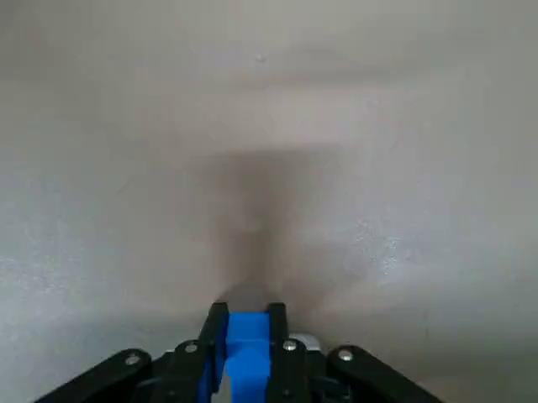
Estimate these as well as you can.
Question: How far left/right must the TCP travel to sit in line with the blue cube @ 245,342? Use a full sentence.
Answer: Seen from the wrist camera, the blue cube @ 245,342 is offset from the fingertips by 1mm left.

